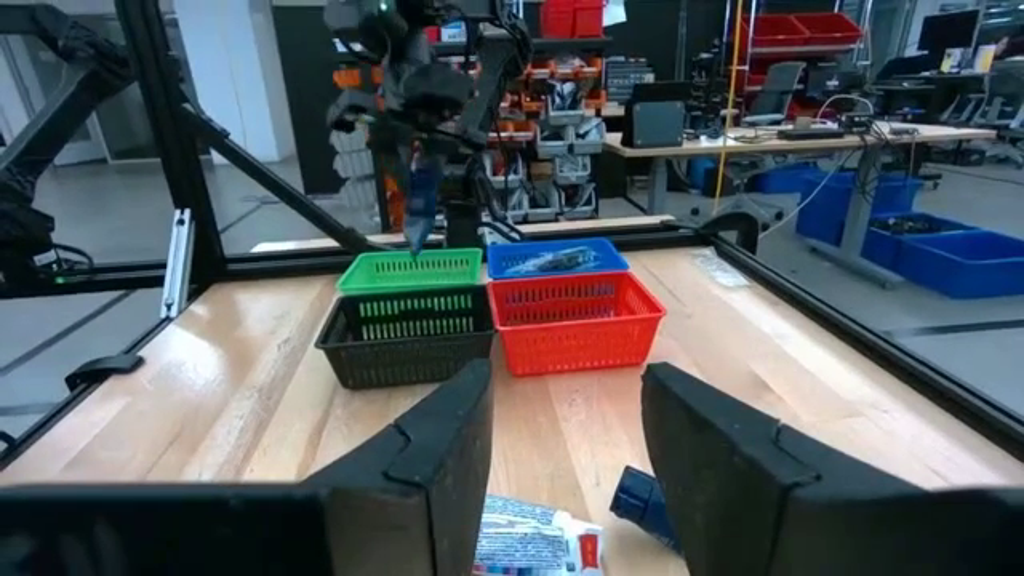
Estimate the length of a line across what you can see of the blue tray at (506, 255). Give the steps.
True size ≈ 15.0 cm
Opposite edges: (489, 262), (618, 252)
Apparent size = √((618 - 489)² + (262 - 252)²) = 129 px
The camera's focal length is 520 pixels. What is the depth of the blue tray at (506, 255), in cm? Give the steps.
Depth = focal length × true size / apparent size = 520 × 15.0 / 129 = 60.5 cm
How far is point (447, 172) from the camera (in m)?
0.70
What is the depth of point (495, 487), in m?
0.35
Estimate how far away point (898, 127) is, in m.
2.54
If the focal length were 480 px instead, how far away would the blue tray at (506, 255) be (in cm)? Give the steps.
Depth = focal length × true size / apparent size = 480 × 15.0 / 129 = 55.8 cm
